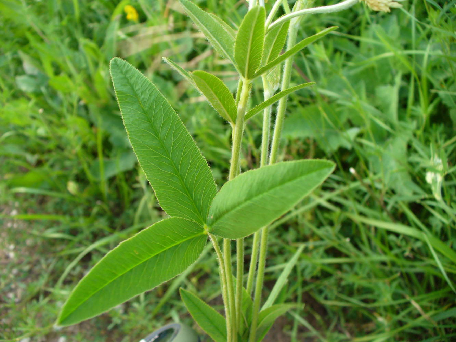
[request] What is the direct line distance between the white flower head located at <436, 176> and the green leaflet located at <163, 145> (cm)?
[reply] 17.0
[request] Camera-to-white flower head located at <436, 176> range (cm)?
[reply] 26.8
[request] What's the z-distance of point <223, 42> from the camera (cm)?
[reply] 16.2
